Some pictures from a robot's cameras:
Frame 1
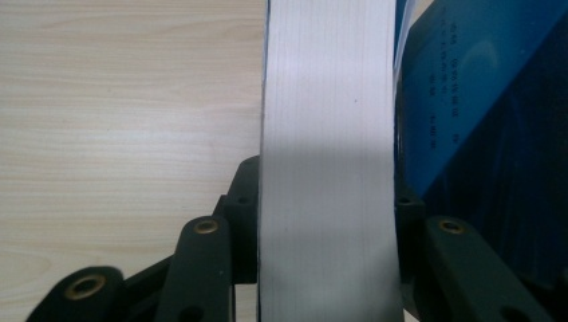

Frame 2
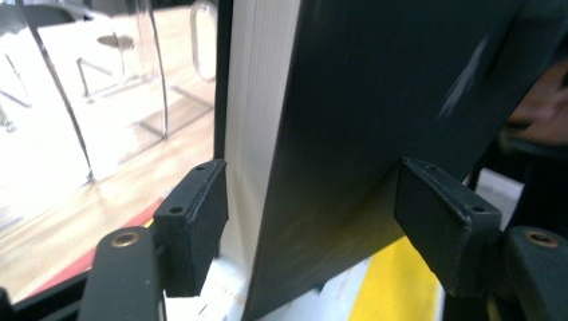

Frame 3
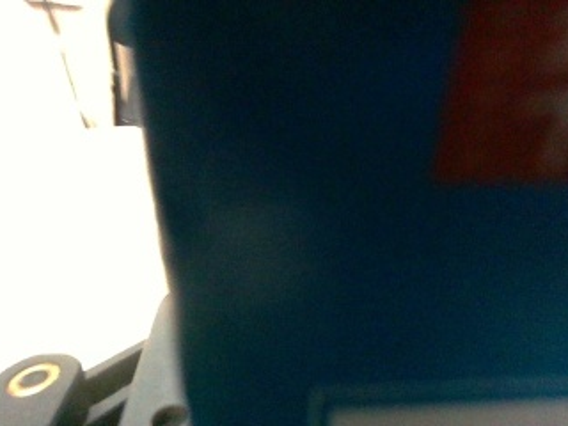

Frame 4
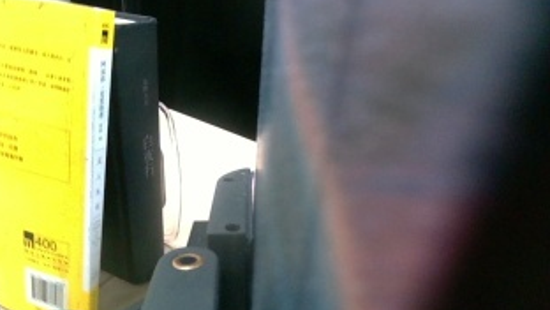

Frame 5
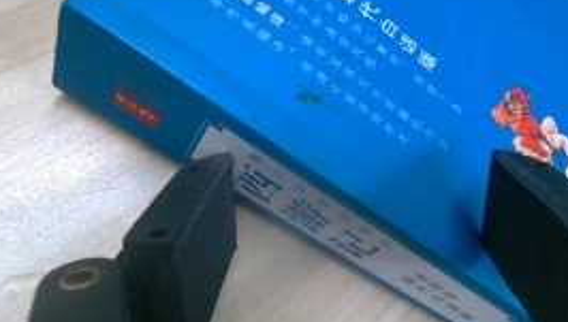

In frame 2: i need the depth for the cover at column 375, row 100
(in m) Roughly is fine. 0.08
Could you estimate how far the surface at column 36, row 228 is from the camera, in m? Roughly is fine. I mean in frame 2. 0.20
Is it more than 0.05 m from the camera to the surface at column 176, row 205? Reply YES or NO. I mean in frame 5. YES.
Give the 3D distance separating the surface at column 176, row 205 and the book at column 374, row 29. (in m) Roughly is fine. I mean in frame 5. 0.06
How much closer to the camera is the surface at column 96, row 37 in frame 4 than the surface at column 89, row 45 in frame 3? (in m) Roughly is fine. 1.11
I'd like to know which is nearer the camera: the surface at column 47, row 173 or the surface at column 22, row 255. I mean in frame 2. surface at column 22, row 255
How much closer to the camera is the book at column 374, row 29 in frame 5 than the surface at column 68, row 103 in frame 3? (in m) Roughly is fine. 1.28
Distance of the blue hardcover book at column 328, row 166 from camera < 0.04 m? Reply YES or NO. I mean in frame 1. NO.
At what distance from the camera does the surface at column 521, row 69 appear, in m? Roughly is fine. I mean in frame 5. 0.12
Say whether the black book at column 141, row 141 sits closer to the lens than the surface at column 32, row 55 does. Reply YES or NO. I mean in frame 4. NO.
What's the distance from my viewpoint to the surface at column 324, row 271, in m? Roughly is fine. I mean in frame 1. 0.07
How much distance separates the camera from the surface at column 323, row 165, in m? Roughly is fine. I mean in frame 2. 0.08
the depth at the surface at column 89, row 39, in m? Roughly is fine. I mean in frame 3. 1.31
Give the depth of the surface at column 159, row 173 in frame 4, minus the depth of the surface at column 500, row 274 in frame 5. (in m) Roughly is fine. 0.21
